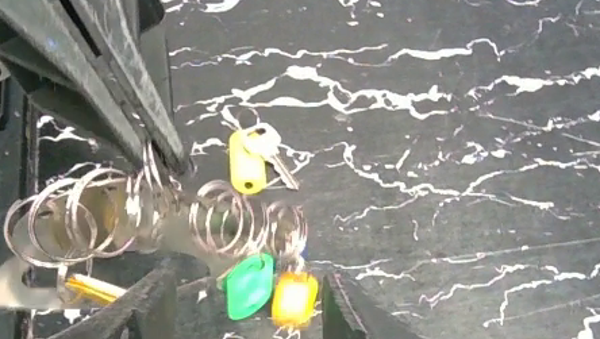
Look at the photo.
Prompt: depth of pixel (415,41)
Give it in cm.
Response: Its depth is about 45.2 centimeters.

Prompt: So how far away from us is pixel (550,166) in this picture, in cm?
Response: It's about 40.0 centimeters away.

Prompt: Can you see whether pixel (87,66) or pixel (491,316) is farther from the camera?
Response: Farther: pixel (491,316)

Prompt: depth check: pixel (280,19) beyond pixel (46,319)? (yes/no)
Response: Yes

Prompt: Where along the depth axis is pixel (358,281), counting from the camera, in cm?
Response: Depth: 34.6 centimeters.

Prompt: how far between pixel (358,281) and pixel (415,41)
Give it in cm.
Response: roughly 20.0 centimeters

